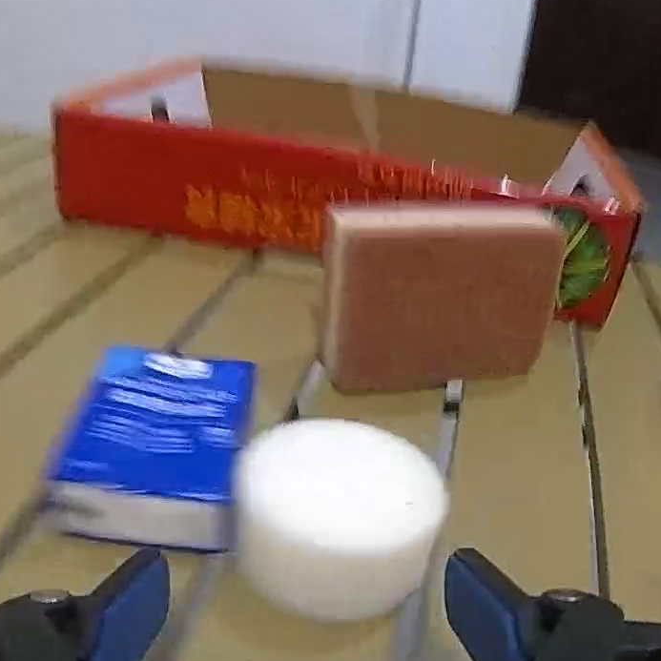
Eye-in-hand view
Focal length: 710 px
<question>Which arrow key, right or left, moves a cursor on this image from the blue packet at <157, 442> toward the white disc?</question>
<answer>right</answer>
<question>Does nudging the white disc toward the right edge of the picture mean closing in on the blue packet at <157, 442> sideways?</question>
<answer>no</answer>
